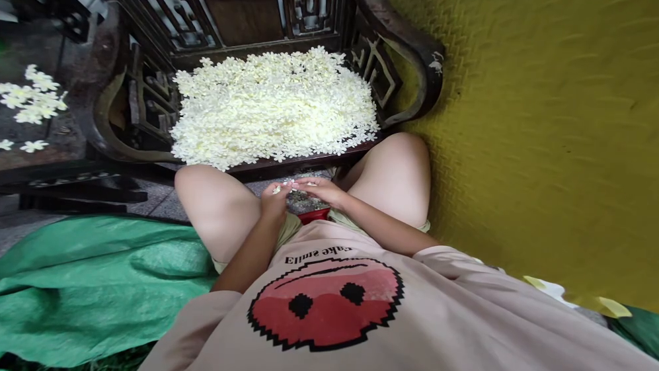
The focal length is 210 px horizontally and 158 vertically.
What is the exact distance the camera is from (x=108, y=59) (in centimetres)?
35.7

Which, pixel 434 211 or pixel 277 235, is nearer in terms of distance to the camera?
pixel 277 235

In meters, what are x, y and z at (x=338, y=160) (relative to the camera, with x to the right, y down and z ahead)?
(0.032, -0.133, 0.838)

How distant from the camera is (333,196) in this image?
1.376ft

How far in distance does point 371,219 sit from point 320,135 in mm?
313

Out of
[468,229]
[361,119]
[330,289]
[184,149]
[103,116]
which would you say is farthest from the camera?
[361,119]

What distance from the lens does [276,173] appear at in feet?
2.821

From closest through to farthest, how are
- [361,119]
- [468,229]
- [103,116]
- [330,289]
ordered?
[330,289], [103,116], [468,229], [361,119]

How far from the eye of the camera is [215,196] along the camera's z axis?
38.6cm

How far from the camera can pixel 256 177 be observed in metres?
0.850

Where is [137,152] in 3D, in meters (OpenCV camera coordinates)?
(-0.370, -0.083, 0.369)

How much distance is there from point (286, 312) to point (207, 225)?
263mm

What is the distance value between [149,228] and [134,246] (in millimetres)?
77

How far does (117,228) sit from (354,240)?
0.650m

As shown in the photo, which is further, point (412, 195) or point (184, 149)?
point (184, 149)

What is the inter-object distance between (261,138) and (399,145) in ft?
1.057

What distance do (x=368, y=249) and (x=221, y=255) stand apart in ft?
0.888

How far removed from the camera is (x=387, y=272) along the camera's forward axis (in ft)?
0.838

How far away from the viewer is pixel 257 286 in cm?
28.4

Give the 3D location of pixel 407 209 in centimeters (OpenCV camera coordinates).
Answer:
(15.7, 6.4, 44.2)

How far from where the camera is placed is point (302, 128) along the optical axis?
0.522 m

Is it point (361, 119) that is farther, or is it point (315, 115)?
point (361, 119)

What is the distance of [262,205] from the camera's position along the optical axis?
0.412 metres
